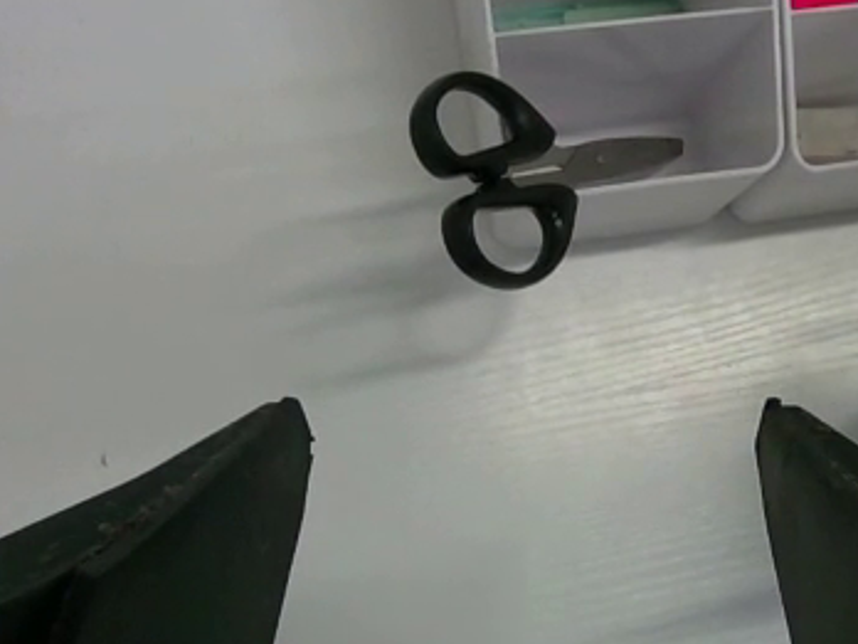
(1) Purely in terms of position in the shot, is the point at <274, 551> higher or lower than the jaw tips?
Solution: The point at <274, 551> is lower in the shot.
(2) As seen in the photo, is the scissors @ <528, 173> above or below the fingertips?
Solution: The scissors @ <528, 173> appears above the fingertips in the photo.
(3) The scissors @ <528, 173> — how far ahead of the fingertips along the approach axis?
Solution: 0.143 meters in the pointing direction.
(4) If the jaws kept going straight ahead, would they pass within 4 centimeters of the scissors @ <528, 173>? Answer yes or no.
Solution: No
